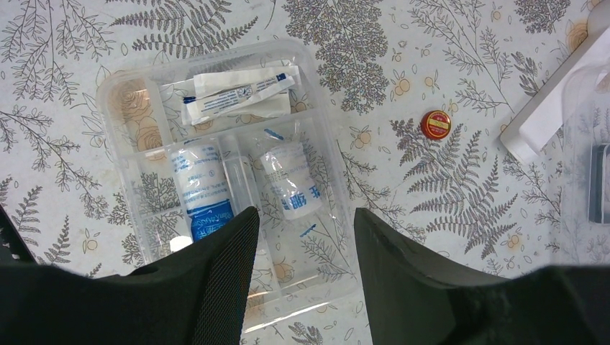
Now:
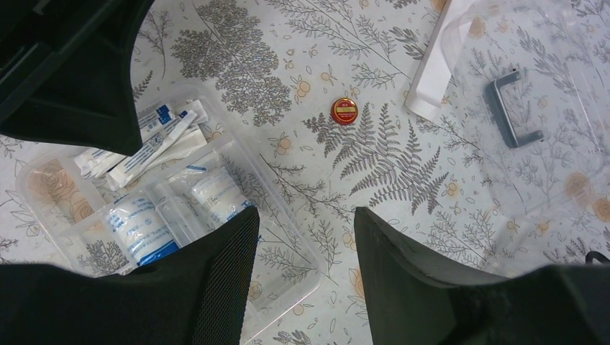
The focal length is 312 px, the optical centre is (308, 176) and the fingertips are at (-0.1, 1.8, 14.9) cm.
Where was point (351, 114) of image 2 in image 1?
[442, 130]
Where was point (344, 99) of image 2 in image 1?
[440, 112]
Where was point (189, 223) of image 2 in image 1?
[249, 185]
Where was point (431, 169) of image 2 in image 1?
[500, 214]
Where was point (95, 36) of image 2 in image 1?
out of view
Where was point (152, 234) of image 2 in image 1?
[211, 187]
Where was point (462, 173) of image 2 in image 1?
[529, 229]
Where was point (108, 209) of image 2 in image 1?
[177, 148]
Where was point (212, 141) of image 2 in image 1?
[297, 113]
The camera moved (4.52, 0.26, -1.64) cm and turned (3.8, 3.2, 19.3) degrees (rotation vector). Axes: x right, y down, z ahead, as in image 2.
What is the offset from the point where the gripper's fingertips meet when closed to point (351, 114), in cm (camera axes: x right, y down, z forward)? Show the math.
In image 1: (442, 130)
Lens distortion: small
Corrected for the turn = (442, 130) rotated by (-3.8, -3.2, -19.3) degrees = (402, 114)
Parallax in x = 402 - 351 = 51 px
Pixels from centre = 402 - 308 = 94 px
Depth = (focal length · move right - pixels from centre · move ahead) / parallax = (312 · 4.52 - 94 · (-1.64)) / 51 = (1410.24 - (-154.16)) / 51 = 1564.4 / 51 = 30.7 cm
Right of the camera = (x - centre x) · depth / focal length = (351 - 308) · 30.7 / 312 = 4.2 cm
Down from the camera = (y - centre y) · depth / focal length = (114 - 176) · 30.7 / 312 = -6.1 cm
From the fingertips = (right, down, depth) - fingertips = (4.2, -6.1, 30.7) - (-0.1, 1.8, 14.9) = (4.3, -7.9, 15.8) cm
Between the fingers? no
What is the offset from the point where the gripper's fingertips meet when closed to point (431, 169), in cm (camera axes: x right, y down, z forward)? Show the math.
In image 1: (500, 214)
Lens distortion: small
Corrected for the turn = (500, 214) rotated by (-3.8, -3.2, -19.3) degrees = (483, 172)
Parallax in x = 483 - 431 = 52 px
Pixels from centre = 483 - 308 = 175 px
Depth = (focal length · move right - pixels from centre · move ahead) / parallax = (312 · 4.52 - 175 · (-1.64)) / 52 = (1410.24 - (-287)) / 52 = 1697.24 / 52 = 32.6 cm
Right of the camera = (x - centre x) · depth / focal length = (431 - 308) · 32.6 / 312 = 12.9 cm
Down from the camera = (y - centre y) · depth / focal length = (169 - 176) · 32.6 / 312 = -0.7 cm
From the fingertips = (right, down, depth) - fingertips = (12.9, -0.7, 32.6) - (-0.1, 1.8, 14.9) = (13.0, -2.5, 17.7) cm
Between the fingers? no
